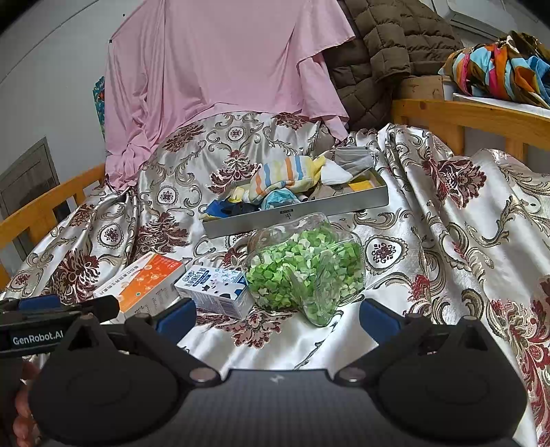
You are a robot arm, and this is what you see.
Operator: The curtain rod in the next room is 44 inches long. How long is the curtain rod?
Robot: The curtain rod is 44 inches long.
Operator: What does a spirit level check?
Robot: Whether a surface is level
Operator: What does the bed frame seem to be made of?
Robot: Wood
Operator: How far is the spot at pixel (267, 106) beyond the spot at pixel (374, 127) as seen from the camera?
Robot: 25.0 cm
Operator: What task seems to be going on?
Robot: Sorting or picking up household items
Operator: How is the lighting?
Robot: Bright and fairly even
